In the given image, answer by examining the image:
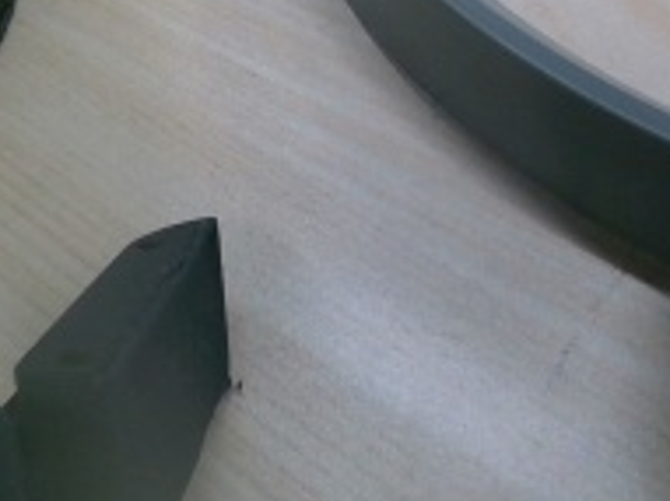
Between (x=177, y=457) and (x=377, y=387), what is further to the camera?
(x=377, y=387)

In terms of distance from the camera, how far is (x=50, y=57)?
0.143 meters

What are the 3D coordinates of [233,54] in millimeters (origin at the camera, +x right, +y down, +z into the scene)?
(-18, -36, 139)

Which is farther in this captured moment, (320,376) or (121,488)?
(320,376)

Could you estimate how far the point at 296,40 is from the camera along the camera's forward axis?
0.458 feet

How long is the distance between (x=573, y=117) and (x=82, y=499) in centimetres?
6.8

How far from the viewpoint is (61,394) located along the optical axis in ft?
0.212

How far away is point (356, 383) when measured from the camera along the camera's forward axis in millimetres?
109

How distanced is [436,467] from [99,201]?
6.8cm

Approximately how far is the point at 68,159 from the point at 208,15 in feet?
0.124

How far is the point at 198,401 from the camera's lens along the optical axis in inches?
3.37

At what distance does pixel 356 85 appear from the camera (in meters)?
0.134

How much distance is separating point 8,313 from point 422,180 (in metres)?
0.067

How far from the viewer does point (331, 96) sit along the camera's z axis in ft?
0.436

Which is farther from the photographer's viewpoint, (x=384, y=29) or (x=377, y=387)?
(x=384, y=29)

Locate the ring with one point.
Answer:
(570,138)

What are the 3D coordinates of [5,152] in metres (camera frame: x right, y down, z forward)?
(-0.055, -0.017, 0.133)

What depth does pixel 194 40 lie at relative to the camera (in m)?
0.142
